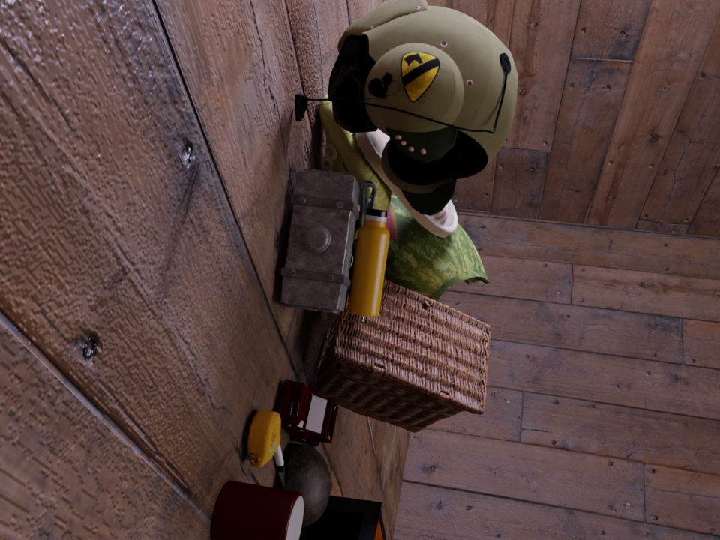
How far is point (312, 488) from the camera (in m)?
0.98
